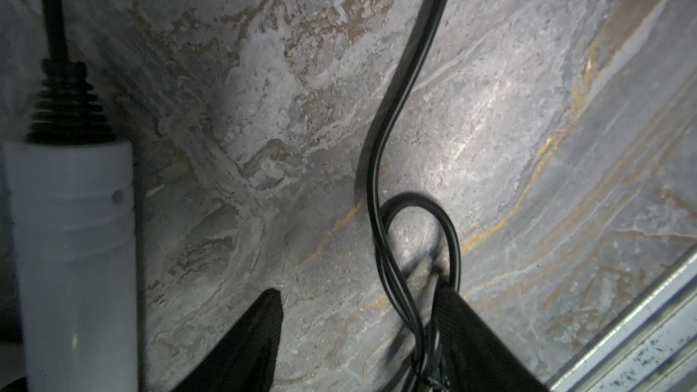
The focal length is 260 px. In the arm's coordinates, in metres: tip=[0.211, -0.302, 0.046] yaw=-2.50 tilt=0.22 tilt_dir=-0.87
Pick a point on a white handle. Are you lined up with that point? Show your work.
White handle: at (75, 241)
Where the gripper would land: (362, 247)
Offset right in the image ≈ -0.107 m
Offset up in the image ≈ 0.020 m
Image right, in the arm's axes = (cos(yaw), sin(yaw)) = (cos(-2.50), sin(-2.50)) = (-0.801, -0.598)
Image up, in the arm's axes = (-sin(yaw), cos(yaw)) = (0.598, -0.801)
Move = offset right * image right + offset up * image up = -0.107 * (-0.801, -0.598) + 0.020 * (0.598, -0.801) = (0.098, 0.048) m
New position = tip + move = (0.211, -0.302) + (0.098, 0.048) = (0.309, -0.254) m
Length of the move = sqrt(0.098^2 + 0.048^2) = 0.109 m
Lined up (within 0.02 m)? 0.109 >= 0.02, so no
